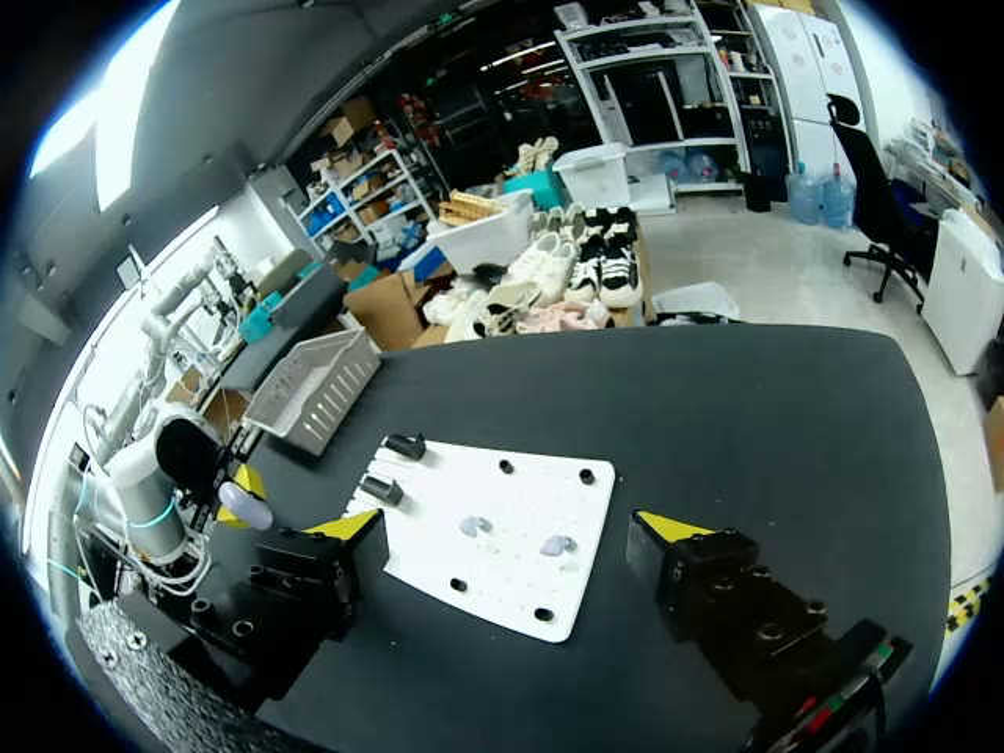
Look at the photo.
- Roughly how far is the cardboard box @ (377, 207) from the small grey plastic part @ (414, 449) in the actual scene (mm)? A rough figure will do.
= 3984
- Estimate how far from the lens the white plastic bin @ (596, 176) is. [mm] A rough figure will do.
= 1076
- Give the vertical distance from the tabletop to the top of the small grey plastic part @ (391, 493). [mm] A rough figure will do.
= 39
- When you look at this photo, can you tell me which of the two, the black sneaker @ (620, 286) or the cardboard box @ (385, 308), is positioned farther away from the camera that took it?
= cardboard box
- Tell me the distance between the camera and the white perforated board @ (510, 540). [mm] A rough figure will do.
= 263
